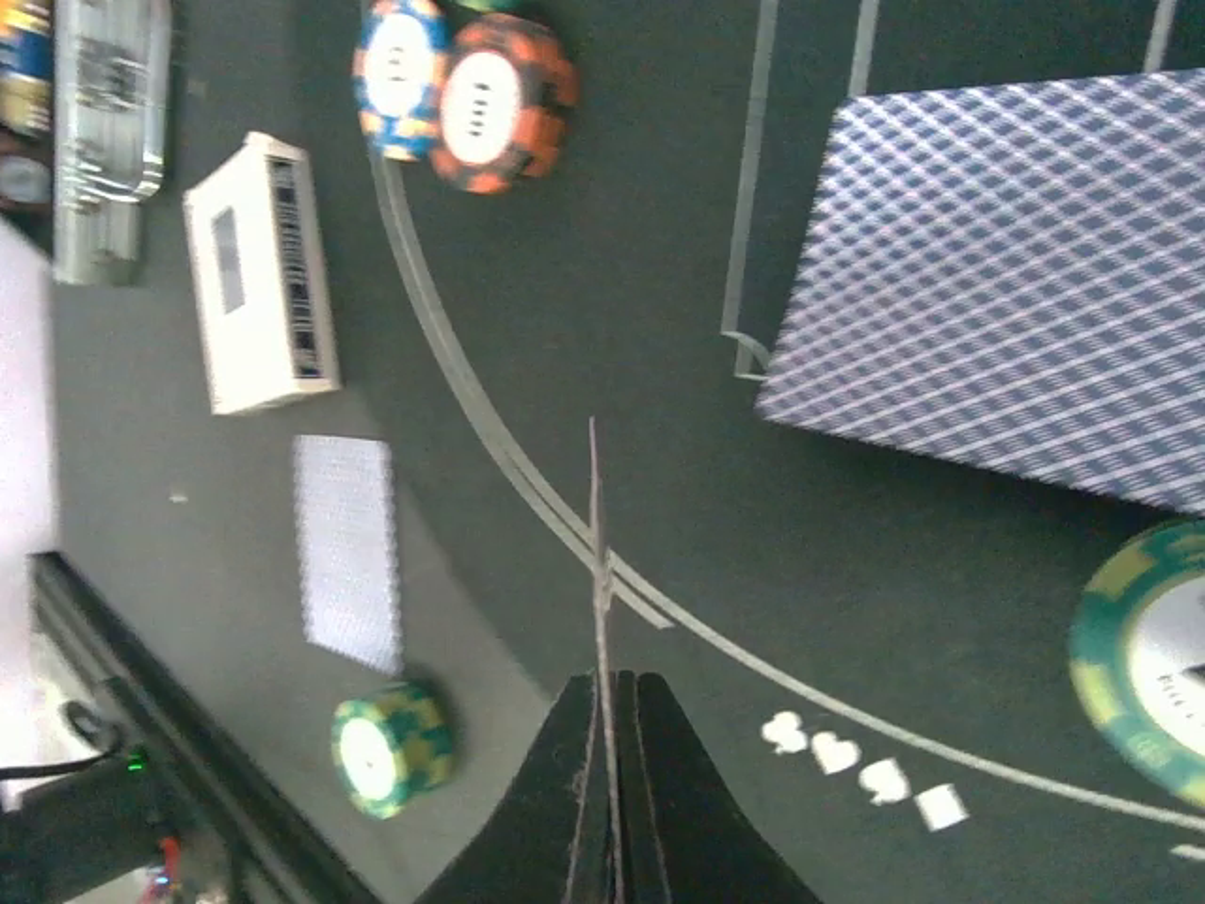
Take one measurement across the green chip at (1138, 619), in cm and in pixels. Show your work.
True size ≈ 3.2 cm
Edges: (1138, 537), (1138, 767)
Apparent size = 767 − 537 = 230 px
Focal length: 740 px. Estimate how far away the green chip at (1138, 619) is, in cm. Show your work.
Distance from the camera = focal length × true size / apparent size = 740 × 3.2 / 230 = 10.3 cm
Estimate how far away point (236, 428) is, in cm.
33.1
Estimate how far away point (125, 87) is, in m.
0.352
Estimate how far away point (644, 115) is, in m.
0.167
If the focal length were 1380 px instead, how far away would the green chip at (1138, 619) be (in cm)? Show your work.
Distance from the camera = focal length × true size / apparent size = 1380 × 3.2 / 230 = 19.2 cm
